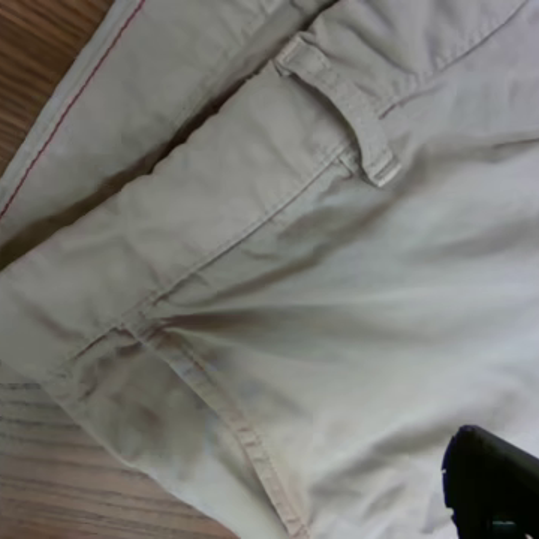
Tell me the distance from the viewpoint to the cloth @ (388, 268). Round it. Write numbers in words. Nineteen centimetres
Does the extended centerline of the gripper come within 5 centimetres of the cloth @ (388, 268)? Answer yes or no. No
